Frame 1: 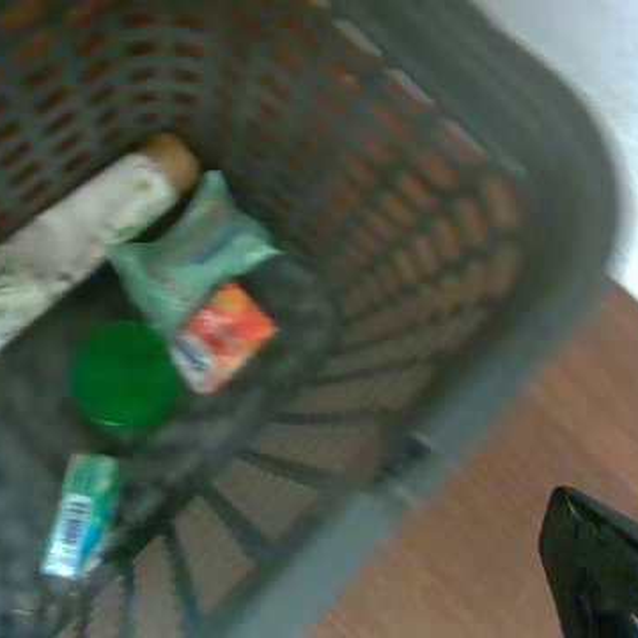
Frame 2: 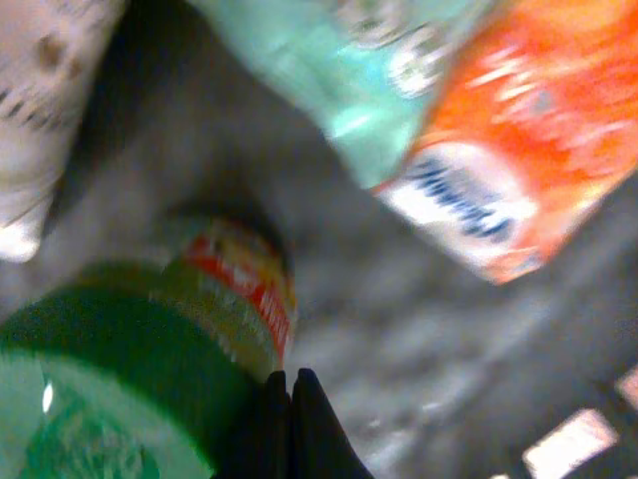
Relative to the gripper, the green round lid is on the left.
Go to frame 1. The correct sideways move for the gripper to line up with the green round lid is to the left.
